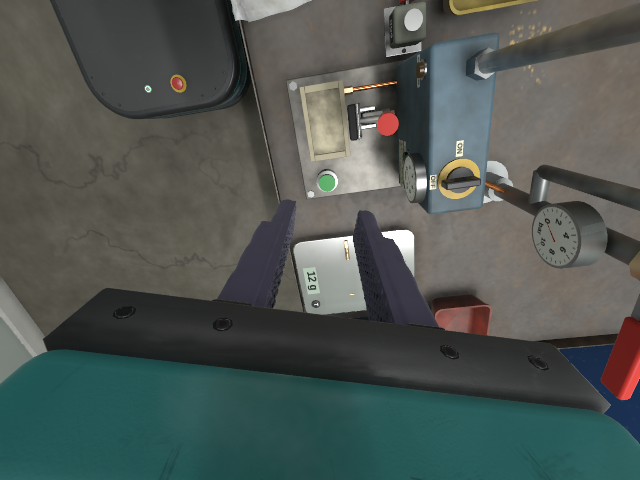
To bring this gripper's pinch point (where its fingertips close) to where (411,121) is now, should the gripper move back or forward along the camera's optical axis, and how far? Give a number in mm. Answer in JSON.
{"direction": "forward", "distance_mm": 140}

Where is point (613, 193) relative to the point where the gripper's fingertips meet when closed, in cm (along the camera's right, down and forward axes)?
(25.3, -2.6, 3.9)

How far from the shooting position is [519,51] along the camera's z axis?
195mm

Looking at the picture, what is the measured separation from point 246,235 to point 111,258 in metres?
0.718

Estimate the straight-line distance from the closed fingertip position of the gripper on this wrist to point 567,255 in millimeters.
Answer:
245

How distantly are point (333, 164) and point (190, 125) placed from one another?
37.85 inches

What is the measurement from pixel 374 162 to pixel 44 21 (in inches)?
54.77

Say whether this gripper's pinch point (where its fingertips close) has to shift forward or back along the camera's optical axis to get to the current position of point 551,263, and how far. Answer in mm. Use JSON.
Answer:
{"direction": "forward", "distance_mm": 86}

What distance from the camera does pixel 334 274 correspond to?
0.537 m

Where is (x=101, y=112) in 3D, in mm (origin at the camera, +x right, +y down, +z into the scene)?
(-886, -517, 1144)

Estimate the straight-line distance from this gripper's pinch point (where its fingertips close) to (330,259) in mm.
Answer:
320

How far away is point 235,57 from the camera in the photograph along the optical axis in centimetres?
82.8

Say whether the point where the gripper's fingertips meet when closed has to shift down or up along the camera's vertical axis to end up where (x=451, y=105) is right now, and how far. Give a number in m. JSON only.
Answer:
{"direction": "up", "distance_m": 0.118}

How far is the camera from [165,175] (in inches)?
49.16

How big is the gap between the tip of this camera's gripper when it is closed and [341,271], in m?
0.336

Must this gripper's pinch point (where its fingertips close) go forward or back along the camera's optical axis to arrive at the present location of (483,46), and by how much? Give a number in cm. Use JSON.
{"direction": "forward", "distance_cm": 5.0}

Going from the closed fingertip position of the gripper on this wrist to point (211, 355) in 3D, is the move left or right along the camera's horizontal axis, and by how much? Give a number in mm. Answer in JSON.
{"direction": "left", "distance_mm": 28}

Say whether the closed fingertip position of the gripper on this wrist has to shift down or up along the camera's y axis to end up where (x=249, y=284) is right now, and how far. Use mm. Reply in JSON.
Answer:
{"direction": "down", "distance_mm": 31}

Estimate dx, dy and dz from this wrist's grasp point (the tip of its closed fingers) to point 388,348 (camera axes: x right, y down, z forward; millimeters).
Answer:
(13, 42, -136)

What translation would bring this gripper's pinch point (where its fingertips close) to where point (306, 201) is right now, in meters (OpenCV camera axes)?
(-0.028, -0.053, 0.287)
